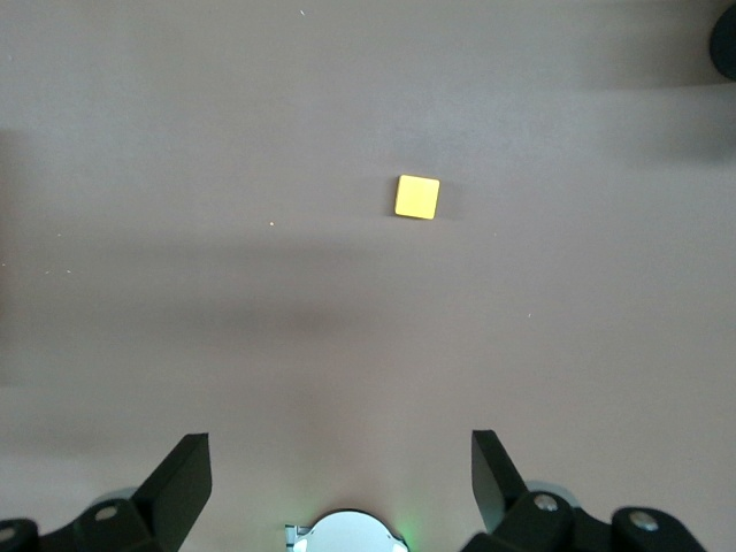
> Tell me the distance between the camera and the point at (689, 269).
615 millimetres
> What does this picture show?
A small yellow block sits on a plain grey surface, with two black gripper fingers and a rounded white part at the bottom edge and part of a dark round object at the upper right.
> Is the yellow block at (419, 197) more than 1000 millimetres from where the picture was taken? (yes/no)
no
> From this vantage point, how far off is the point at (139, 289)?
655 millimetres
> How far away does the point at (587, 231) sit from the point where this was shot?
610 millimetres
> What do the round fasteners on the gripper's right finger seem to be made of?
They seem to be made of metal.
